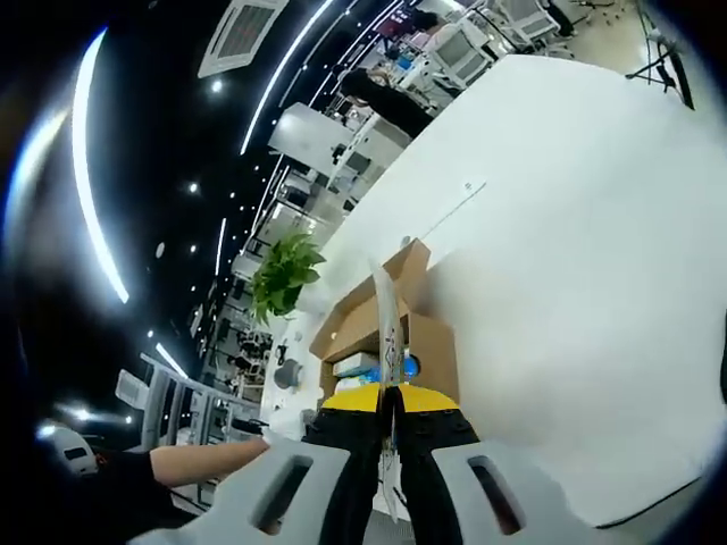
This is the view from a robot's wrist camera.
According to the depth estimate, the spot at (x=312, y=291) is 83.4 cm from the camera.
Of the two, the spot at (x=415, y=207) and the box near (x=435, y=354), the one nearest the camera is the box near (x=435, y=354).
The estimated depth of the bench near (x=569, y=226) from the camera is 24.6 cm.
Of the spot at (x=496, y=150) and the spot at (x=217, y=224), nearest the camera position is the spot at (x=496, y=150).
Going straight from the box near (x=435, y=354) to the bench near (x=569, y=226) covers 26.0 cm.
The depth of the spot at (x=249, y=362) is 418.9 cm.
